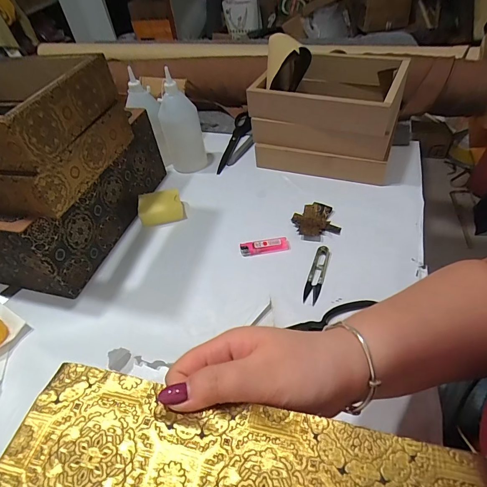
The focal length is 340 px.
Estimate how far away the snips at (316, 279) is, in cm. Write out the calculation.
Endpoints: (322, 246), (304, 302)
Physical span ≈ 8.8 cm
Apparent span = √((322 − 304)² + (302 − 246)²) = 59 px
Depth = focal length × physical span ÷ apparent span = 340 × 8.8 ÷ 59 = 50.7 cm
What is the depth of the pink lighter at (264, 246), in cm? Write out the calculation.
Endpoints: (240, 250), (289, 243)
Physical span ≈ 8.0 cm
Apparent span = √((289 − 240)² + (250 − 243)²) = 49 px
Depth = focal length × physical span ÷ apparent span = 340 × 8.0 ÷ 49 = 55.5 cm
